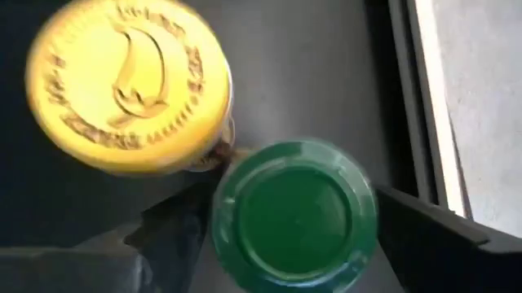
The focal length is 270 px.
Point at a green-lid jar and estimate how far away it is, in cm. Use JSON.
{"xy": [294, 214], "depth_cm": 7.0}
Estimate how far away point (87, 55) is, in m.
0.062
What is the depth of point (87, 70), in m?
0.062
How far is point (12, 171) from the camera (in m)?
0.162
